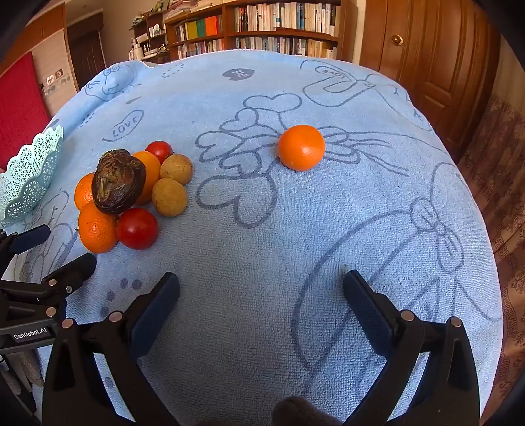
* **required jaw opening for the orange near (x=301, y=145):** 4 centimetres
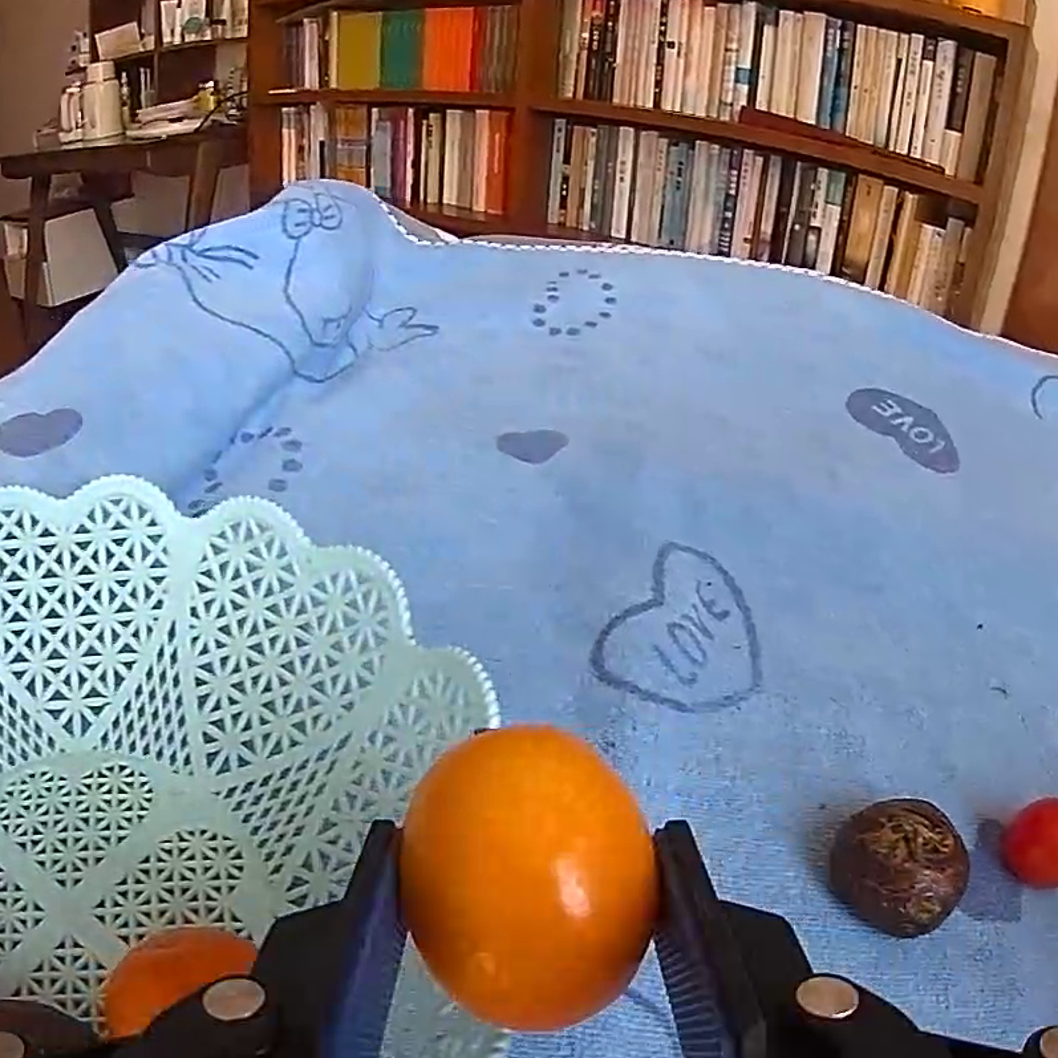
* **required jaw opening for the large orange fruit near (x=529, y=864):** 3 centimetres
